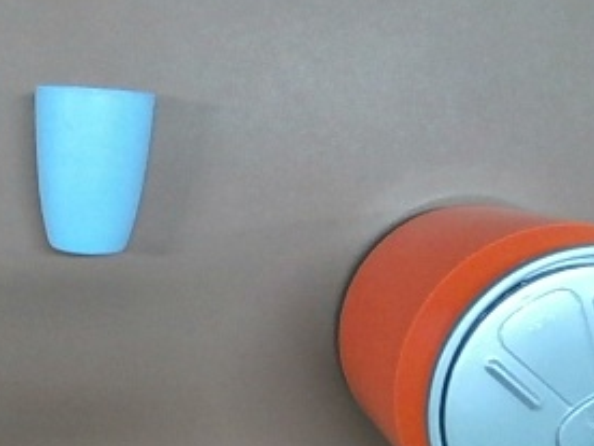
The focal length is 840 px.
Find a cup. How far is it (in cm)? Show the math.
Location: (93, 128)
Endpoints: (94, 87), (94, 253)
Span in the image = 253 − 87 = 166 px
Real span ≈ 10.8 cm
Depth = focal length × real span / span in the image = 840 × 10.8 / 166 = 54.7 cm
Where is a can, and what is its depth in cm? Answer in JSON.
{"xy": [560, 380], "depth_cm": 40.7}
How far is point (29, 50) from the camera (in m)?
0.578
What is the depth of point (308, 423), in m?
0.627
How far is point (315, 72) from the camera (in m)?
0.579
